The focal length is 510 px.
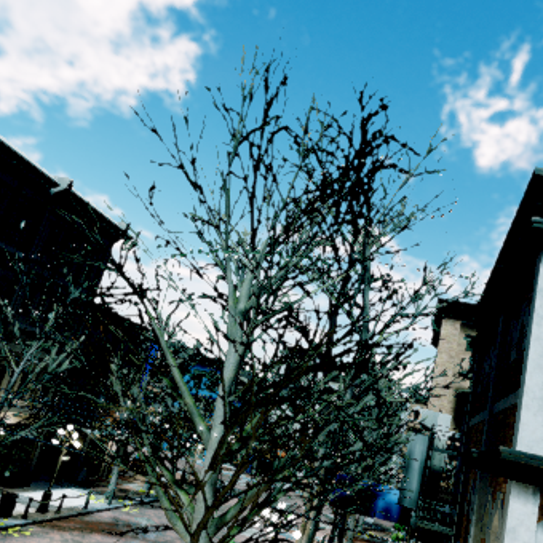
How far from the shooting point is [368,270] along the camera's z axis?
15814mm

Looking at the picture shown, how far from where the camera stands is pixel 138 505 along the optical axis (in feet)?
91.2

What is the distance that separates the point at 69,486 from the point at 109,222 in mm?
14467

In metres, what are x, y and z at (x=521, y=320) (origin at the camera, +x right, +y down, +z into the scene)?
(3.86, 0.77, 7.53)

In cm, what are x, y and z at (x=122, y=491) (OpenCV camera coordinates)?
(-861, 1297, 3004)

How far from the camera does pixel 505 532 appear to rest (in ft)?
17.2

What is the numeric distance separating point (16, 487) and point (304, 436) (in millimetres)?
25421

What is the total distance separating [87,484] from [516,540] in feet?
96.3

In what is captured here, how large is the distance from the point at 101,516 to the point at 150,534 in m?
2.79

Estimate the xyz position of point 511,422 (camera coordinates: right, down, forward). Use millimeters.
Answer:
(3458, 2178, 6937)

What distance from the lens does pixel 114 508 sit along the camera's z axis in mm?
25679

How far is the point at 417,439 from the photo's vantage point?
20.2m

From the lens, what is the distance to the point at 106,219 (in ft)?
92.8

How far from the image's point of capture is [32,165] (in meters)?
23.6

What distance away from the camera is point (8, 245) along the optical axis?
2396 cm

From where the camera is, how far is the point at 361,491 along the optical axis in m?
21.6

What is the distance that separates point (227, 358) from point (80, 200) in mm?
22072
